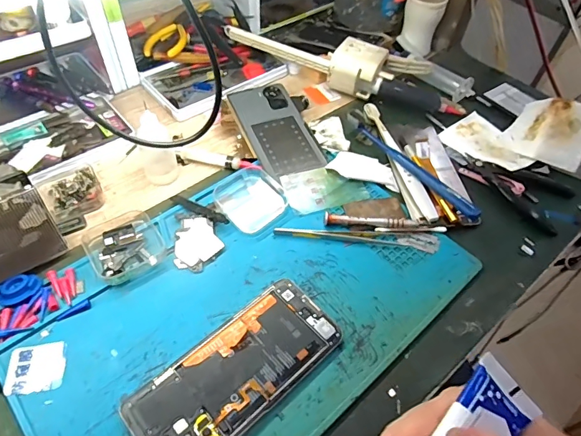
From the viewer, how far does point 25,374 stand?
1.062ft

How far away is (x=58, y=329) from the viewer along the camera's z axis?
34.5 centimetres

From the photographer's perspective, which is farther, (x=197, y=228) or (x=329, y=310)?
(x=197, y=228)

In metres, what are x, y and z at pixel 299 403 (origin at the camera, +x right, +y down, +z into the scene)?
(0.007, 0.140, 0.318)

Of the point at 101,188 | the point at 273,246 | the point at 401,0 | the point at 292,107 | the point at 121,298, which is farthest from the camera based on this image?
the point at 401,0

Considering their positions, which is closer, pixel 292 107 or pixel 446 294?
pixel 446 294

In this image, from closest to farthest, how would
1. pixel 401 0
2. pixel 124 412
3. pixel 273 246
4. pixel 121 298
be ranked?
1. pixel 124 412
2. pixel 121 298
3. pixel 273 246
4. pixel 401 0

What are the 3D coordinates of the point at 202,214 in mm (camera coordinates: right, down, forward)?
(-87, -3, 419)

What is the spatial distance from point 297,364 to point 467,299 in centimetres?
16.8

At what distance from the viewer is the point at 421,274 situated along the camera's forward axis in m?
0.396

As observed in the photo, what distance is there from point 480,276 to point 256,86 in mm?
349

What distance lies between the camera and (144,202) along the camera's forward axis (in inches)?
17.28

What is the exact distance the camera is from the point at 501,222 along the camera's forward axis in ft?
1.435

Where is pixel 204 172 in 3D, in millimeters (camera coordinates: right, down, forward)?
(-95, -50, 466)

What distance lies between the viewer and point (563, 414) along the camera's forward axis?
1.042 meters

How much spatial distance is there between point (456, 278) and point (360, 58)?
0.304 meters

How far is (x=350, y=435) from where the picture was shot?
1.024 ft

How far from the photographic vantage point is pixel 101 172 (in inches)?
18.28

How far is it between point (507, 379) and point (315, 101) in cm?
42.0

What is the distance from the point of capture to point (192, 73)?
0.580 m

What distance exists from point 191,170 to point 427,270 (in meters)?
0.270

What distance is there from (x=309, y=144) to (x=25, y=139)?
0.325 meters

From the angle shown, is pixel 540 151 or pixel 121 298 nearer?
pixel 121 298
